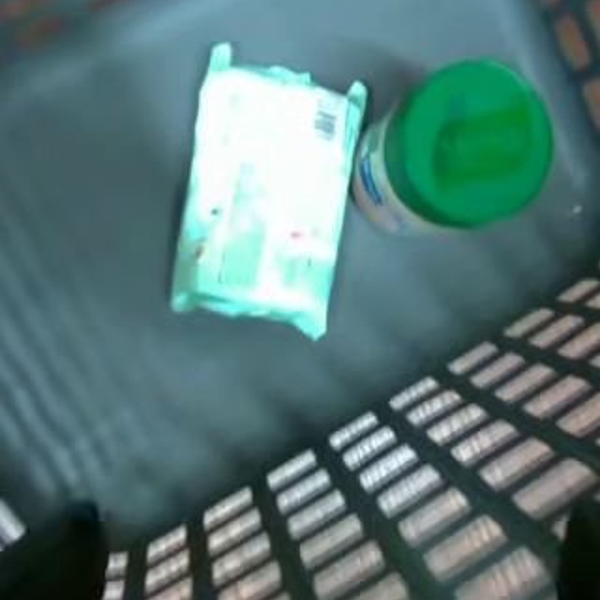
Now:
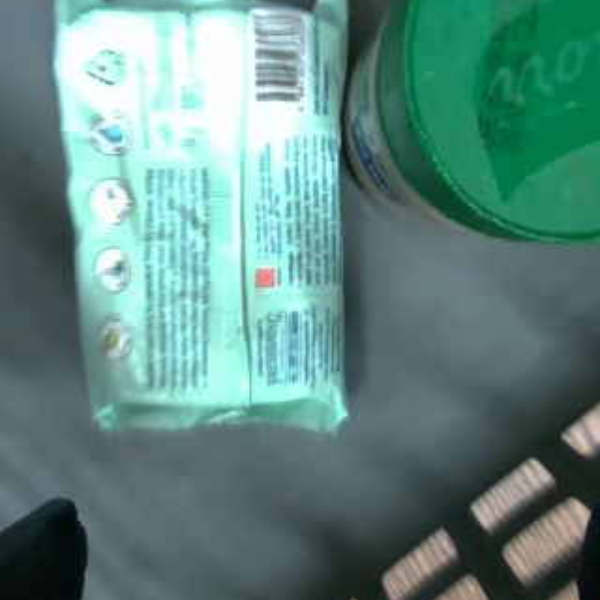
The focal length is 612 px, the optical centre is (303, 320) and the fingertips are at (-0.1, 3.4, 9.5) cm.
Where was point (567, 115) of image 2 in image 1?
[469, 166]
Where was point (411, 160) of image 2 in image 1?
[398, 174]
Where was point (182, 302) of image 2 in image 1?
[247, 239]
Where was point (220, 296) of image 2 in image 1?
[269, 241]
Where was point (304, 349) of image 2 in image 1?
[311, 281]
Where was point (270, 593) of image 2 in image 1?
[248, 446]
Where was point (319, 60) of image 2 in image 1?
[348, 124]
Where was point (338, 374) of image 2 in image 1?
[326, 303]
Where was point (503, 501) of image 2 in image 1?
[412, 399]
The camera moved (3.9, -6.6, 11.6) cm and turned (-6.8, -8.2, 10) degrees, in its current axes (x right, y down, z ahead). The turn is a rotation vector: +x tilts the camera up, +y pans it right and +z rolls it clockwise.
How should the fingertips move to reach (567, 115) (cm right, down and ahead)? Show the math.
Match in image 1: (469, 166)
Lens distortion: small
With the camera's turn undone = (469, 166) rotated by (6.8, 8.2, -10) degrees = (537, 39)
Parallax in y = 39 - 115 = -76 px
Pixels from centre = 39 - 320 = -281 px
Depth = (focal length × move down - pixels from centre × move ahead) / parallax = (612 × (-6.6) - (-281) × 11.6) / (-76) = (-4039.2 - (-3259.6)) / (-76) = -779.6 / (-76) = 10.3 cm
Right of the camera = (x - centre x) × depth / focal length = (567 - 303) × 10.3 / 612 = 4.4 cm
Down from the camera = (y - centre y) × depth / focal length = (115 - 320) × 10.3 / 612 = -3.5 cm
From the fingertips = (right, down, depth) - fingertips = (4.4, -3.5, 10.3) - (-0.1, 3.4, 9.5) = (4.5, -6.9, 0.8) cm
Is that point where the fingertips would close? no
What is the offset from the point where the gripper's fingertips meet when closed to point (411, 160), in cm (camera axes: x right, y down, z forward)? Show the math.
Match in image 1: (398, 174)
Lens distortion: small
With the camera's turn undone = (398, 174) rotated by (6.8, 8.2, -10) degrees = (460, 65)
Parallax in y = 65 - 160 = -95 px
Pixels from centre = 65 - 320 = -255 px
Depth = (focal length × move down - pixels from centre × move ahead) / parallax = (612 × (-6.6) - (-255) × 11.6) / (-95) = (-4039.2 - (-2958)) / (-95) = -1081.2 / (-95) = 11.4 cm
Right of the camera = (x - centre x) × depth / focal length = (411 - 303) × 11.4 / 612 = 2.0 cm
Down from the camera = (y - centre y) × depth / focal length = (160 - 320) × 11.4 / 612 = -3.0 cm
From the fingertips = (right, down, depth) - fingertips = (2.0, -3.0, 11.4) - (-0.1, 3.4, 9.5) = (2.1, -6.4, 1.9) cm
Is that point where the fingertips would close? no
